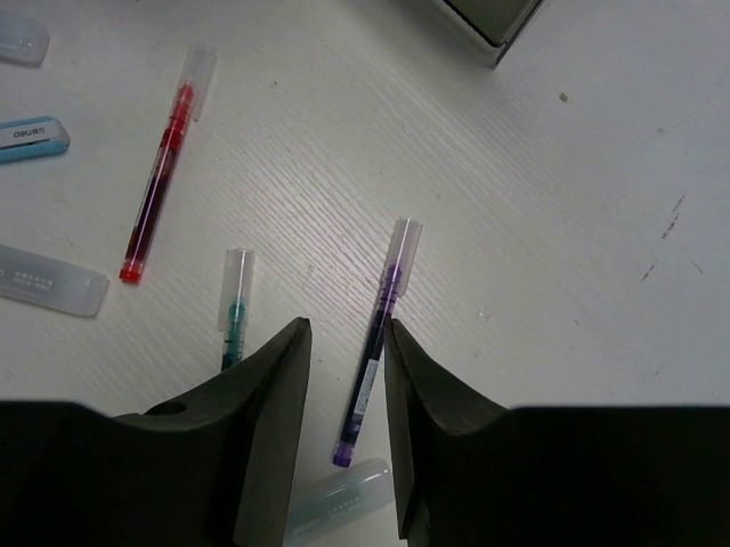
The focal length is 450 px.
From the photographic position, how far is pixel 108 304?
9.15 inches

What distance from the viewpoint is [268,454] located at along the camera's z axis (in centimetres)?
9.0

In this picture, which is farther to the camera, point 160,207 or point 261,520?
point 160,207

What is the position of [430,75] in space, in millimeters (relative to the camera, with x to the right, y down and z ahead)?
(41, -129, 280)

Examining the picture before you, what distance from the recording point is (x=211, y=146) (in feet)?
0.83

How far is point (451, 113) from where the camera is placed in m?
0.28

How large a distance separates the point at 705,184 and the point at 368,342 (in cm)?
25.8

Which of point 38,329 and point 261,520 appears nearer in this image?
point 261,520

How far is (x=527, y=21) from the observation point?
0.28 meters

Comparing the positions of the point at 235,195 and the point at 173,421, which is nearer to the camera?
the point at 173,421

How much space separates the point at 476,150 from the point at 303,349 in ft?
0.63

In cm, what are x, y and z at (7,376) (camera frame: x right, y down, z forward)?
(-17.9, 4.8, 22.0)

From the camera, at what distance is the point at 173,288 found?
0.783ft

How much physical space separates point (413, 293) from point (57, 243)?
194 mm

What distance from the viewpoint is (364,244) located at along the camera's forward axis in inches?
10.18

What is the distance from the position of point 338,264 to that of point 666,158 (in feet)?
0.78

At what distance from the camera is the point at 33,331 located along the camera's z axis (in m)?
0.23

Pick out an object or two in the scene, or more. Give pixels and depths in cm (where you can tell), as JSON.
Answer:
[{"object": "red pen", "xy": [160, 195], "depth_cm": 23.9}, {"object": "mint marker", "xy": [337, 497], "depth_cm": 23.5}, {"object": "purple pen", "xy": [378, 329]}, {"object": "green pen", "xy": [236, 308], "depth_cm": 23.6}]
